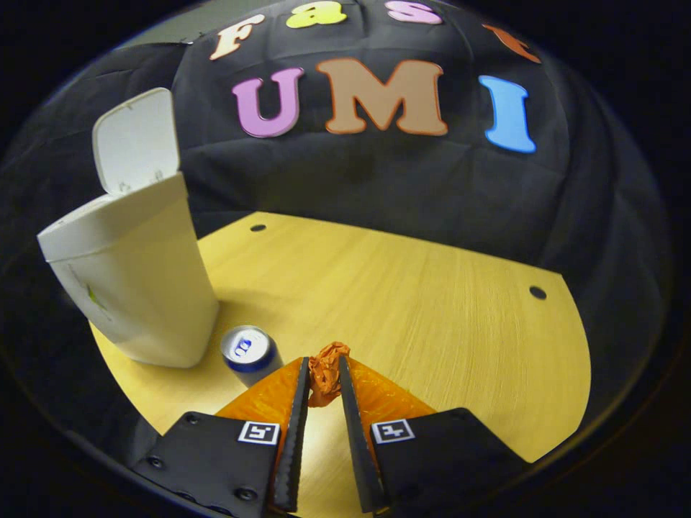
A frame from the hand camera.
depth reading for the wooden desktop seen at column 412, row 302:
16.6 in
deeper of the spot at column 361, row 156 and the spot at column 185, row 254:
the spot at column 361, row 156
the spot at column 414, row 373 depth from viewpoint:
11.1 in
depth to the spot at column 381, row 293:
17.5 in
